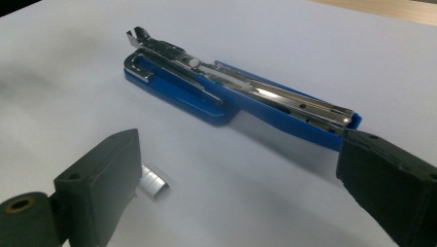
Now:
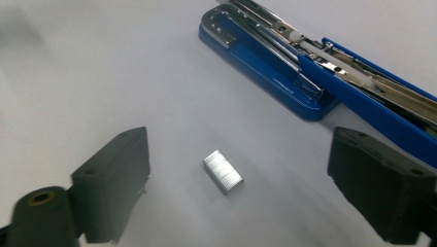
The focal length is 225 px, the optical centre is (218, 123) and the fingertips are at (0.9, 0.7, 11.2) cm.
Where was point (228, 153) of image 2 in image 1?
[153, 164]
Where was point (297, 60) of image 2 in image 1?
[198, 80]
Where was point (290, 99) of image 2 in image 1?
[201, 112]
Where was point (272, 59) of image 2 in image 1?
[181, 83]
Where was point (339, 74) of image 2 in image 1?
[227, 85]
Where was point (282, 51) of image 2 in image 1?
[188, 76]
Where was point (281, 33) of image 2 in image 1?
[184, 62]
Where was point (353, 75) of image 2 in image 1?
[236, 84]
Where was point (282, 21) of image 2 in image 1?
[184, 53]
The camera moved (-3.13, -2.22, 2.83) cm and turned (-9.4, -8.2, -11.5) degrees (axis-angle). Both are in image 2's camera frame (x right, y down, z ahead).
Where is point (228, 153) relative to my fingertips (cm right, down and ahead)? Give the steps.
In image 1: (153, 164)
Lens distortion: small
Corrected for the turn = (153, 164) rotated by (9.4, 8.2, 11.5) degrees = (184, 116)
Shift in x = 184 - 228 = -44 px
Pixels from centre = 184 - 218 = -34 px
Depth = (focal length * move right - pixels from centre * move ahead) / shift = (225 * (-3.13) - (-34) * 2.83) / (-44) = (-704.25 - (-96.22)) / (-44) = -608.03 / (-44) = 13.8 cm
Right of the camera = (x - centre x) * depth / focal length = (228 - 218) * 13.8 / 225 = 0.6 cm
Down from the camera = (y - centre y) * depth / focal length = (153 - 123) * 13.8 / 225 = 1.8 cm
From the fingertips = (right, down, depth) - fingertips = (0.6, 1.8, 13.8) - (0.9, 0.7, 11.2) = (-0.3, 1.1, 2.6) cm
Is that point where the fingertips would close? no
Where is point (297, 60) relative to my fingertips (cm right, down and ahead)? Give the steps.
In image 1: (198, 80)
Lens distortion: small
Corrected for the turn = (198, 80) rotated by (9.4, 8.2, 11.5) degrees = (243, 40)
Shift in x = 243 - 297 = -54 px
Pixels from centre = 243 - 218 = 25 px
Depth = (focal length * move right - pixels from centre * move ahead) / shift = (225 * (-3.13) - 25 * 2.83) / (-54) = (-704.25 - 70.75) / (-54) = -775 / (-54) = 14.4 cm
Right of the camera = (x - centre x) * depth / focal length = (297 - 218) * 14.4 / 225 = 5.1 cm
Down from the camera = (y - centre y) * depth / focal length = (60 - 123) * 14.4 / 225 = -4.0 cm
From the fingertips = (right, down, depth) - fingertips = (5.1, -4.0, 14.4) - (0.9, 0.7, 11.2) = (4.2, -4.7, 3.2) cm
Is that point where the fingertips would close? no
